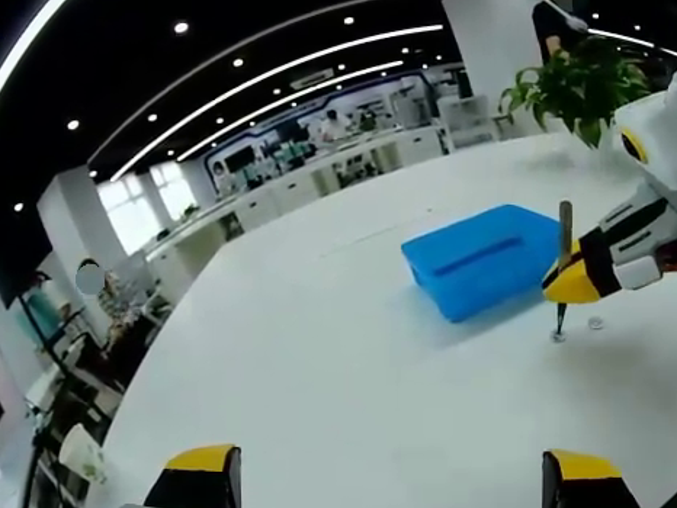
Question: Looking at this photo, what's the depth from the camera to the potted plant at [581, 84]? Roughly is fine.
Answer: The distance from the camera to the potted plant at [581, 84] is 41 cm.

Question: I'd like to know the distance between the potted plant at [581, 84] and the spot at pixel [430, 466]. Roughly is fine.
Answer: distance from the potted plant at [581, 84] to the spot at pixel [430, 466] is roughly 70 cm

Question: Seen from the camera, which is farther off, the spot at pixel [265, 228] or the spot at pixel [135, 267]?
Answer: Of the spot at pixel [265, 228] and the spot at pixel [135, 267], the more distant from the viewpoint is the spot at pixel [135, 267].

